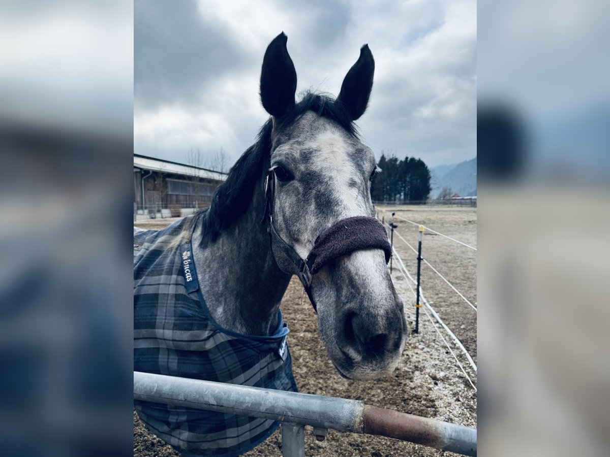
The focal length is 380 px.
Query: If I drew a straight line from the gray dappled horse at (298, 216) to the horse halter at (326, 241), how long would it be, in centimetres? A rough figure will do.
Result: ~11cm.
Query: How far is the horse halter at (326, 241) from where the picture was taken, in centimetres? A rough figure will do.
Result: ~78cm.
